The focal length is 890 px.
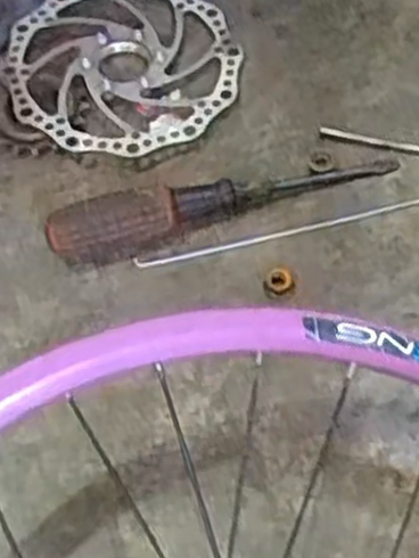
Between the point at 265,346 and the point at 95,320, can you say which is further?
the point at 95,320

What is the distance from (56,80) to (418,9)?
0.248m

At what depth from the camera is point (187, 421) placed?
49.2cm

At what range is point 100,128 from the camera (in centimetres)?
57.5

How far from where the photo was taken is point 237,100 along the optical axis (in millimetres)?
585

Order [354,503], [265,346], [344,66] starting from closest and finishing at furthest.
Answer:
1. [265,346]
2. [354,503]
3. [344,66]

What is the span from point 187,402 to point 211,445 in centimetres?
2.8

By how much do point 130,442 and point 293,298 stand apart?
0.408 ft

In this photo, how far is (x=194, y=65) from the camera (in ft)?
1.972

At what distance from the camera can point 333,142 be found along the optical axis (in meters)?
0.561

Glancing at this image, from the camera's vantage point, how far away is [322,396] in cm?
48.6

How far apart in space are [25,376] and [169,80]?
0.911 feet

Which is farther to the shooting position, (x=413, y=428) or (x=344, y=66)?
(x=344, y=66)

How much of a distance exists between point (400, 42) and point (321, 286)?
19.2cm

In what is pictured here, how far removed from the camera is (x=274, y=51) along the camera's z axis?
606 millimetres

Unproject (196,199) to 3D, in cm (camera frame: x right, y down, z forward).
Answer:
(-0.7, -4.7, 53.9)

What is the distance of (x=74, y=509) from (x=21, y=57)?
302mm

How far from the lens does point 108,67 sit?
0.601 m

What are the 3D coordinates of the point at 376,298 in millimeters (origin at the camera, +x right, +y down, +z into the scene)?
(97, 12, 511)

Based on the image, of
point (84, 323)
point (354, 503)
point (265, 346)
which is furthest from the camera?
point (84, 323)

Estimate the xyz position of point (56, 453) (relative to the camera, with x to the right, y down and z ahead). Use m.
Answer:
(-0.083, 0.096, 0.494)

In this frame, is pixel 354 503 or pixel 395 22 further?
pixel 395 22

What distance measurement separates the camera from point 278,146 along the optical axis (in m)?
0.572
